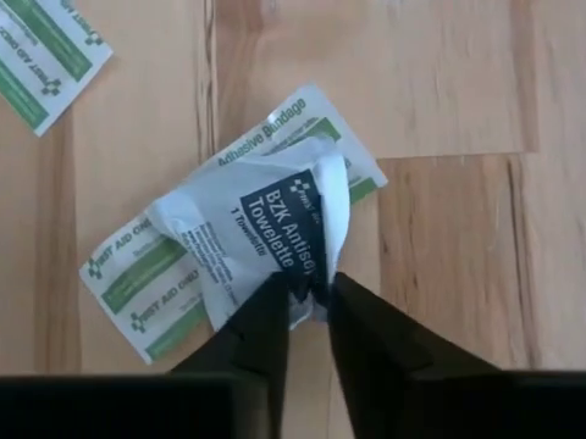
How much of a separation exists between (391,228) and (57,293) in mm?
81

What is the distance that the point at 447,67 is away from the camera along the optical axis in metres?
0.088

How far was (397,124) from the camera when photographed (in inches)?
3.50

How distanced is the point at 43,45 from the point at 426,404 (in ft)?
0.356

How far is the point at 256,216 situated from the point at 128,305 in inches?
1.41

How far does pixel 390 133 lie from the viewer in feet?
0.292

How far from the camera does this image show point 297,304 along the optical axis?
0.088 metres

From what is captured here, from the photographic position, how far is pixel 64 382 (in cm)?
3.4

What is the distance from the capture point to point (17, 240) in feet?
0.303

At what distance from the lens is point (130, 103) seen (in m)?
0.091

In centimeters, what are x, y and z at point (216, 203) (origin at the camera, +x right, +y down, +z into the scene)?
(-1.6, -0.4, 8.4)

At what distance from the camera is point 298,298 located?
86 mm

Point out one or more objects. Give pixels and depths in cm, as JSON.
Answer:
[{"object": "pale-green bandage strip", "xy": [141, 287], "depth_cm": 8.7}, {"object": "white towelette packet", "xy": [256, 232], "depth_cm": 8.4}]

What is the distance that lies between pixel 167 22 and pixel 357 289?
0.076 metres

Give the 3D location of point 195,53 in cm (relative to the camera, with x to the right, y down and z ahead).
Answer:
(-2.3, -3.9, 9.0)
